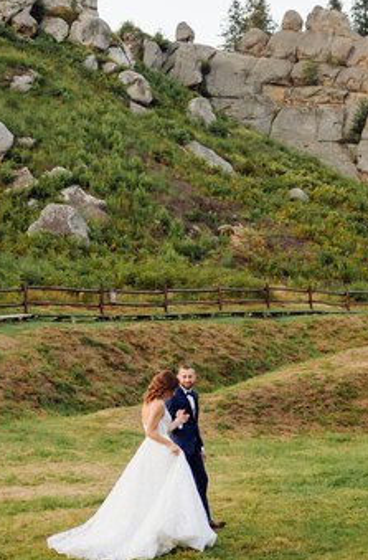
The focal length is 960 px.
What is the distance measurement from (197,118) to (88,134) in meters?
15.7

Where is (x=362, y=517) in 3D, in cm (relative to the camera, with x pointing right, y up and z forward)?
(260, -346, 1414)

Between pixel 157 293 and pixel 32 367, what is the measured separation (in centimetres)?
1197

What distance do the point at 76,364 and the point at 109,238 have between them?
67.6ft

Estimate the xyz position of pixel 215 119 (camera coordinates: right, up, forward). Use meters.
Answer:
(2.49, 12.71, 75.39)

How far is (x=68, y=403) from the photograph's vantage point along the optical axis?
27705 millimetres

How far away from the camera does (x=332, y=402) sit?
26307 millimetres

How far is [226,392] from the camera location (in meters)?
27.0

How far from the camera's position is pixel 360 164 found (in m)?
78.4

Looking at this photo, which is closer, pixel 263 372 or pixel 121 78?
pixel 263 372

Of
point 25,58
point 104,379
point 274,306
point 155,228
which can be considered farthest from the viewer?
point 25,58

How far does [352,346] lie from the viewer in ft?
125

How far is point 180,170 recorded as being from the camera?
2391 inches

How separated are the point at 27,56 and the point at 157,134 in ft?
34.3

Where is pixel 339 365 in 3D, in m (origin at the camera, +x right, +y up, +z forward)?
(4.72, -2.60, 29.24)

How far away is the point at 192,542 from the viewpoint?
12.2 m

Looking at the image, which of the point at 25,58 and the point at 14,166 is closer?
the point at 14,166

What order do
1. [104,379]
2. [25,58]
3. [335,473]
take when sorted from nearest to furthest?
[335,473]
[104,379]
[25,58]

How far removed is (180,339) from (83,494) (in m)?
18.1

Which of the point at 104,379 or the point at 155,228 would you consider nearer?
the point at 104,379

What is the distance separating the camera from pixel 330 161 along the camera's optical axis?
78.9 metres

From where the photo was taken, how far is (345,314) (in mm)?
41663

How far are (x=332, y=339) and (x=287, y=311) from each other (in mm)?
3628
